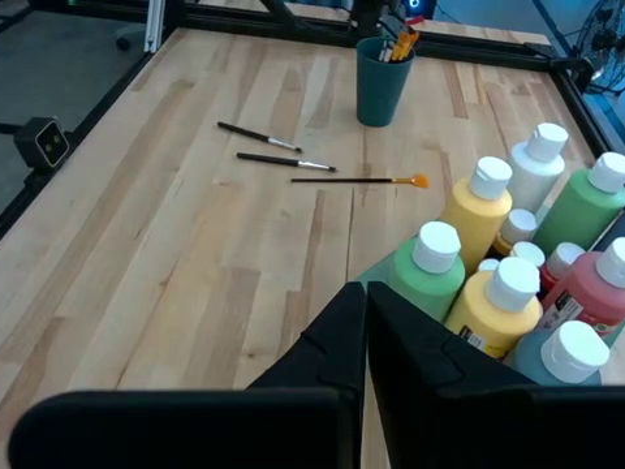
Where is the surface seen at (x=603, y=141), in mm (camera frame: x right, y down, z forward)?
(437, -140, 605)

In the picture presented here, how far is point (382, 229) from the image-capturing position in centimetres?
48.9

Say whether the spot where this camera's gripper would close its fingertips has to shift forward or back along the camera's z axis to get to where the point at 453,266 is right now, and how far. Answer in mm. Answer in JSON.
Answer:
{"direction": "forward", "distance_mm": 165}

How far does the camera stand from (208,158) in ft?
1.83

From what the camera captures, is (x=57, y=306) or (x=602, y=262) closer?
(x=602, y=262)

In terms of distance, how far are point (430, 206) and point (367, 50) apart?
24.2 cm

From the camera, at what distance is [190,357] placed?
1.237 feet

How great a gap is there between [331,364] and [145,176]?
20.27 inches

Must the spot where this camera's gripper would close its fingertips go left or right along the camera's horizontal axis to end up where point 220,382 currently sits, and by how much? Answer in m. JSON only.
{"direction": "left", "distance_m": 0.093}

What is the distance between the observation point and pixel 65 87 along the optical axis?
2.15m

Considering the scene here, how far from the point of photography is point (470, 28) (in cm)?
87.8

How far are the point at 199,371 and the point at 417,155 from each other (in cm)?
39.9

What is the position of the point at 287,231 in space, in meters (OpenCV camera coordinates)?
(-0.028, -0.004, 0.481)

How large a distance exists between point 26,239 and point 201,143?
0.23 m

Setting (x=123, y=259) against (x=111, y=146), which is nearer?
(x=123, y=259)

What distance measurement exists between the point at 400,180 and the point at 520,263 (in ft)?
1.02

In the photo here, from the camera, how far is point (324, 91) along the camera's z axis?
26.92 inches

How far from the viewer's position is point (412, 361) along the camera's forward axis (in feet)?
0.23

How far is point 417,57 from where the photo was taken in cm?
78.5

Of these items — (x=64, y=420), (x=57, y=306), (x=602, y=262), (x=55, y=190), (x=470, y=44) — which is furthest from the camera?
(x=470, y=44)

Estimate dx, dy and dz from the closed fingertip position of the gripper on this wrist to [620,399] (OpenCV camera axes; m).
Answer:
(0.009, -0.004, -0.075)

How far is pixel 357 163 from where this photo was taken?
56.8 cm

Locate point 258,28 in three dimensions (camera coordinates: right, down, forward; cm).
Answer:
(-10.1, -39.0, 79.8)

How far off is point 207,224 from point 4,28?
2831 millimetres

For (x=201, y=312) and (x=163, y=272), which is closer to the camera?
(x=201, y=312)

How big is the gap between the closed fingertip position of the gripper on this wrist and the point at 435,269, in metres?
0.17

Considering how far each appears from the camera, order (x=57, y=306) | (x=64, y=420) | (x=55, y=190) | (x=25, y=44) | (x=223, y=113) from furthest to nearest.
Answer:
(x=25, y=44)
(x=223, y=113)
(x=55, y=190)
(x=57, y=306)
(x=64, y=420)
